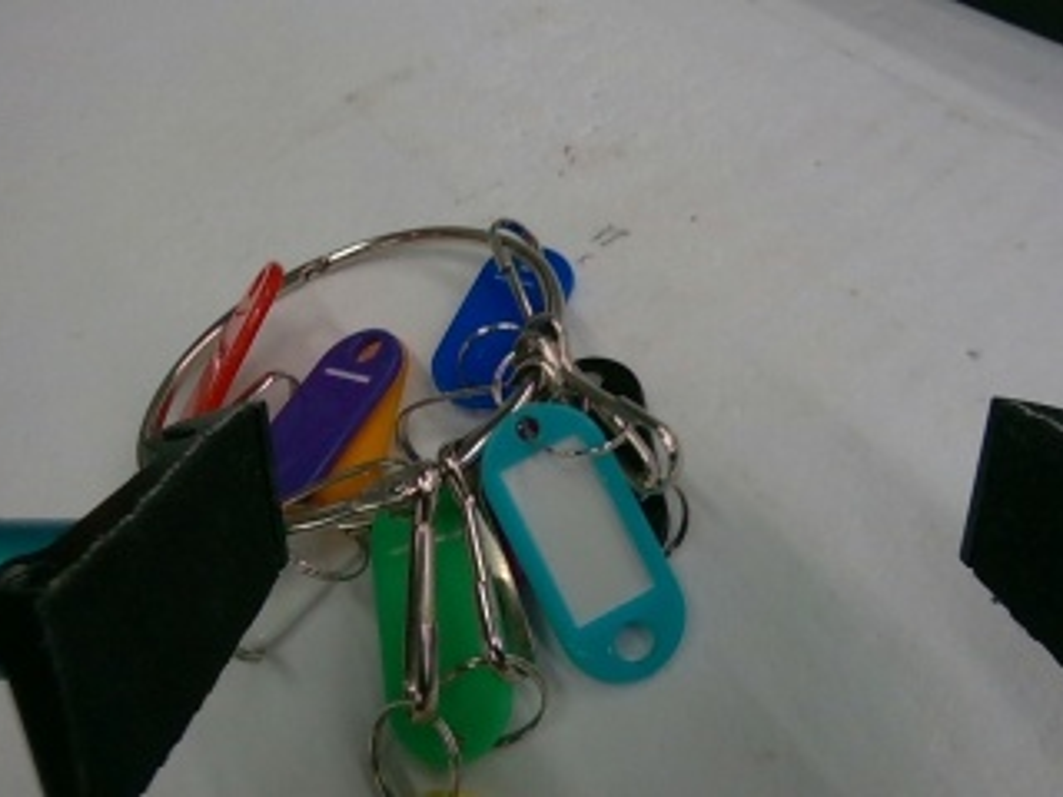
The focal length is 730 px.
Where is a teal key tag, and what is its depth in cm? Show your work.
Position in the image: (563, 499)
Endpoints: (518, 414), (649, 675)
Size in pixels = sqrt((649 - 518)^2 + (675 - 414)^2) = 292 px
Actual size: about 4.7 cm
Distance = focal length * actual size / size in pixels = 730 * 4.7 / 292 = 11.8 cm
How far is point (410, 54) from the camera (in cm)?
22.8
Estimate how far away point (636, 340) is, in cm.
15.7
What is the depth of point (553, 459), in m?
0.12
